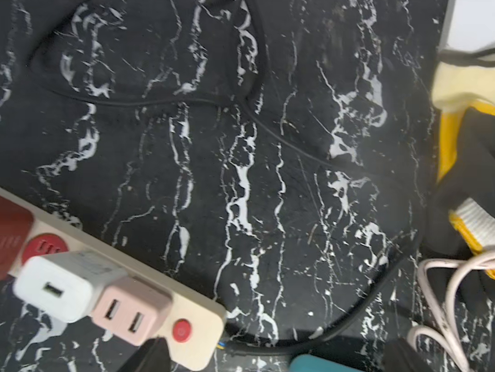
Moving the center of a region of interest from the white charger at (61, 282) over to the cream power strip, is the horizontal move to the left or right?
right
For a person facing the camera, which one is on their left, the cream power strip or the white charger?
the cream power strip
